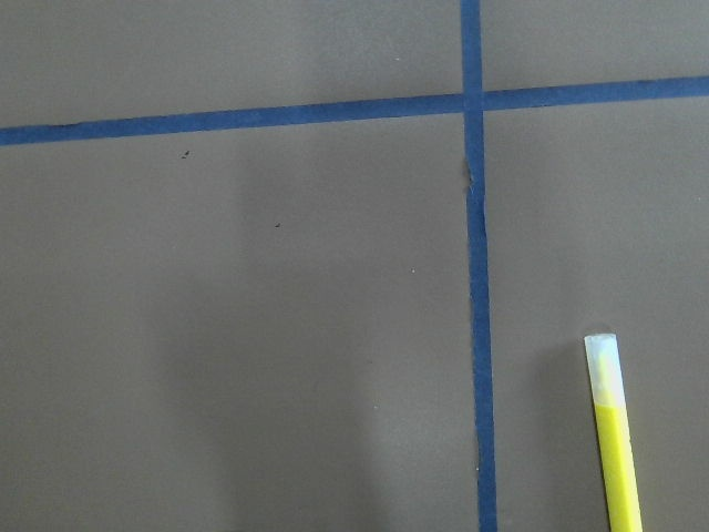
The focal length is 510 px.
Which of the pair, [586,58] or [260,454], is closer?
[586,58]

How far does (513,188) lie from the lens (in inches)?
10.86

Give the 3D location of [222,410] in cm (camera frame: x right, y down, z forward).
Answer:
(-7.7, 8.4, 29.4)

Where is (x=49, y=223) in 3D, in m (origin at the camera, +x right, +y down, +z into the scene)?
(-0.177, -0.024, 0.295)

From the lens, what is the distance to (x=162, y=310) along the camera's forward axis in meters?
0.293

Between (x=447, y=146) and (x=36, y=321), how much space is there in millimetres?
256

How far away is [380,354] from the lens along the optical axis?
286mm

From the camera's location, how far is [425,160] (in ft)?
0.913

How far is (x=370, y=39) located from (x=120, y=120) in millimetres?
147

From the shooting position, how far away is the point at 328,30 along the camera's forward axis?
27.8cm

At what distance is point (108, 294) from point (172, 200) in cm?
6.6

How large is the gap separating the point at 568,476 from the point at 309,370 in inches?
6.08

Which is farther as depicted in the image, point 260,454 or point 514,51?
point 260,454

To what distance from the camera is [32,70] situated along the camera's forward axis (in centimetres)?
29.1

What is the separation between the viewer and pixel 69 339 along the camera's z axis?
0.977 ft

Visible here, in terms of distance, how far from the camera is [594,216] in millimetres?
274

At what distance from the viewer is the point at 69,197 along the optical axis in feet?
0.962

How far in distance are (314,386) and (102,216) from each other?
15.5 centimetres

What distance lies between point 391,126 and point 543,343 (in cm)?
14.4

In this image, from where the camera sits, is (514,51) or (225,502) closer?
(514,51)

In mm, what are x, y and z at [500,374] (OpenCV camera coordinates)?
(79, 60, 282)
